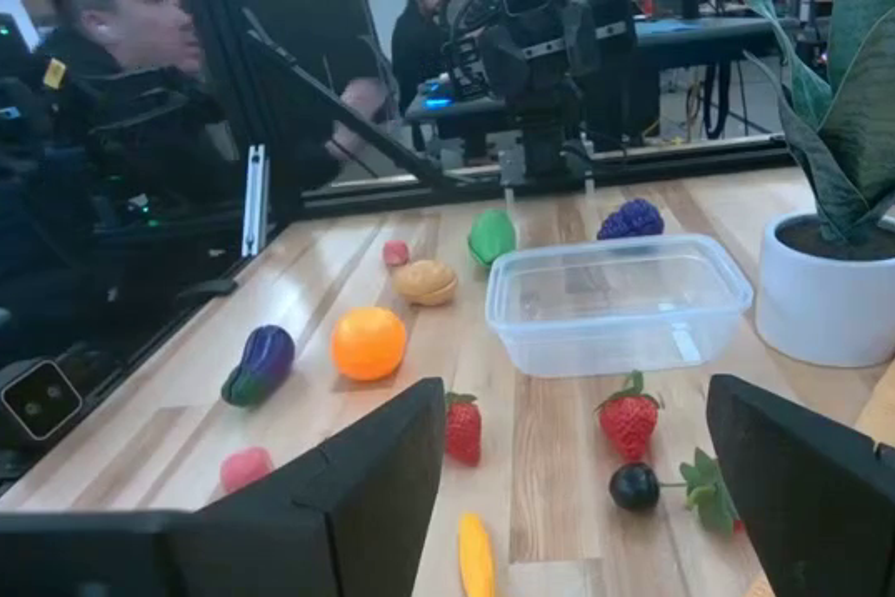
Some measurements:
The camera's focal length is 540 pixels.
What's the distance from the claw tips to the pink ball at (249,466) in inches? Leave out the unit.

10.4

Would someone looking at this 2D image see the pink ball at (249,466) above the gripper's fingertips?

no

